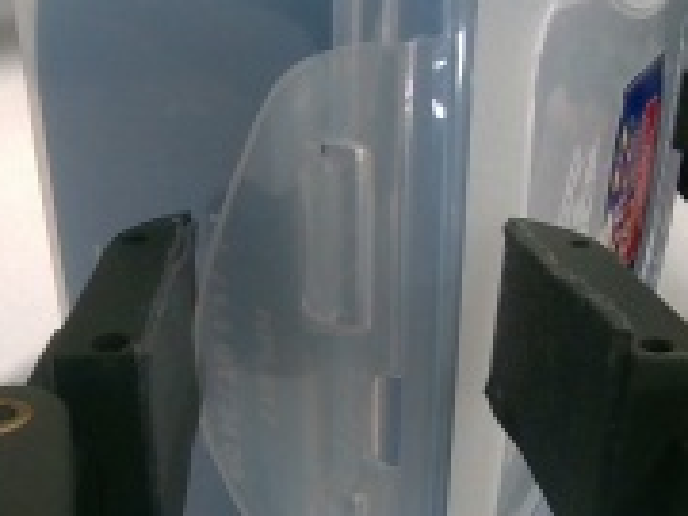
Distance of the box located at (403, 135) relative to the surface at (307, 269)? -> 2.5 cm
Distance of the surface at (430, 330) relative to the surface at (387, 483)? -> 2.7 cm
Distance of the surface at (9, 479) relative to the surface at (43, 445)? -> 0.5 cm
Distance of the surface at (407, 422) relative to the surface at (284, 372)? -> 2.2 cm
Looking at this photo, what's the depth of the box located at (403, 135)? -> 10.2 cm
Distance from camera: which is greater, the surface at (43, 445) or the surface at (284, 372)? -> The surface at (284, 372)
